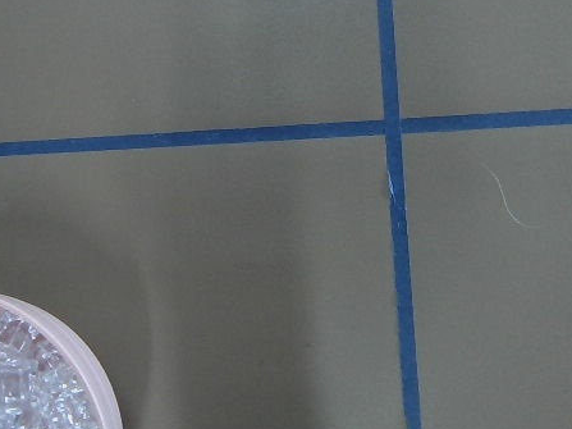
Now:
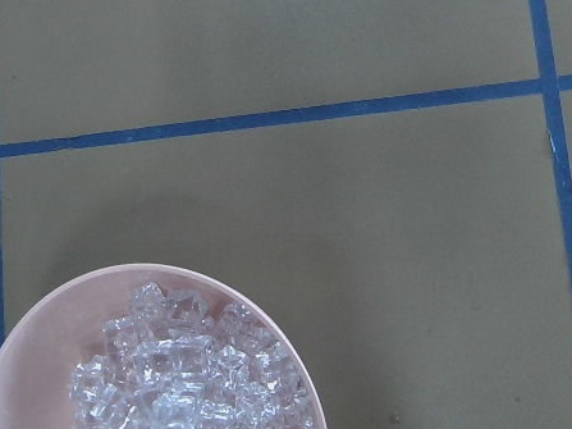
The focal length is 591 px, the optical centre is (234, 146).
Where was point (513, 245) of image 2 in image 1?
[347, 283]
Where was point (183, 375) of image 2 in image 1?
[5, 400]
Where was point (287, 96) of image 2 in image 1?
[143, 121]
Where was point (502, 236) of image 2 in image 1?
[336, 273]
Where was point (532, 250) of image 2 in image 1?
[364, 289]
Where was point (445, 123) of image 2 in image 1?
[292, 158]
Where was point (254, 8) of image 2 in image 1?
[118, 30]
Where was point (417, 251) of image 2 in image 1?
[255, 284]
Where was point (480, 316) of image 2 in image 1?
[310, 353]
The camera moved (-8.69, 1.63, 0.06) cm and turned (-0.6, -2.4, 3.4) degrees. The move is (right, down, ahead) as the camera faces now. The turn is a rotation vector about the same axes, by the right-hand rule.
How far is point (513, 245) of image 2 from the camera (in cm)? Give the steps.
Match in image 1: (347, 283)
Lens distortion: small
With the camera's turn undone = (347, 283) rotated by (0.6, 2.4, -3.4) degrees = (380, 270)
Disparity in x = 380 - 513 = -133 px
Pixels from centre = 380 - 234 = 146 px
Depth = (focal length * move right - pixels from centre * move ahead) / disparity = (591 * (-8.69) - 146 * 0.06) / (-133) = (-5135.79 - 8.76) / (-133) = -5144.55 / (-133) = 38.7 cm
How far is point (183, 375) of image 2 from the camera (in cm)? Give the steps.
Match in image 1: (5, 400)
Lens distortion: small
With the camera's turn undone = (5, 400) rotated by (0.6, 2.4, -3.4) degrees = (49, 401)
Disparity in x = 49 - 183 = -134 px
Pixels from centre = 49 - 234 = -185 px
Depth = (focal length * move right - pixels from centre * move ahead) / disparity = (591 * (-8.69) - (-185) * 0.06) / (-134) = (-5135.79 - (-11.1)) / (-134) = -5124.69 / (-134) = 38.2 cm
